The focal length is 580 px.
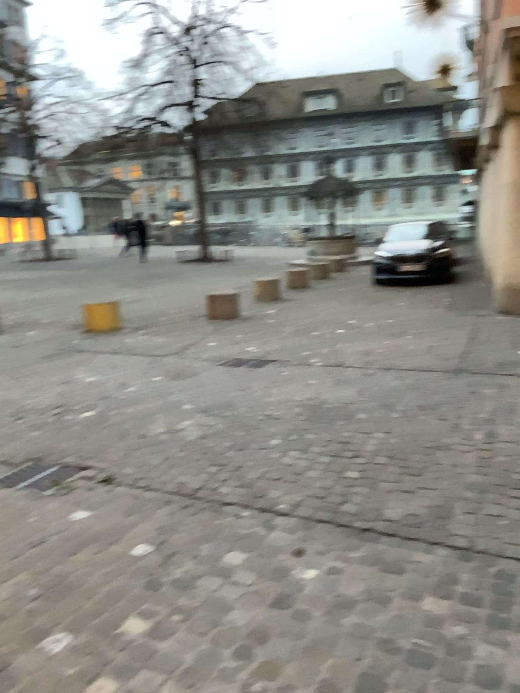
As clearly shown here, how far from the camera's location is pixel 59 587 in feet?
7.68

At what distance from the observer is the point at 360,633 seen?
1.97 m

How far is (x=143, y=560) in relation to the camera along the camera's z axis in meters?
2.51

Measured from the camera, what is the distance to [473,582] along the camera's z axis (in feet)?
7.32

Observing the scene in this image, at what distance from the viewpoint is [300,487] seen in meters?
3.13

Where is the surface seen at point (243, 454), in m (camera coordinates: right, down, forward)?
(-0.09, 0.72, 3.61)

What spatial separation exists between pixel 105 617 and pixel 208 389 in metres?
2.90

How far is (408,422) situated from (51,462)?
7.77ft

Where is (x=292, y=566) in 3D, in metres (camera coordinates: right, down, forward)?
(0.14, 0.94, 2.40)

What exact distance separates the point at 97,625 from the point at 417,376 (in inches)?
139

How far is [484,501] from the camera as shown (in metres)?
2.82

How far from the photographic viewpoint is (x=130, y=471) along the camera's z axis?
11.4 feet

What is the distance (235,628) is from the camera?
79.5 inches

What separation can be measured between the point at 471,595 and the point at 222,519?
46.5 inches

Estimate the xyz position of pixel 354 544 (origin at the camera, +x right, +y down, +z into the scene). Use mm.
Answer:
(421, 901, 2543)

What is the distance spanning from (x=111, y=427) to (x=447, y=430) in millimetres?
2346

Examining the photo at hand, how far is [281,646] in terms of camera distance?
1913 mm
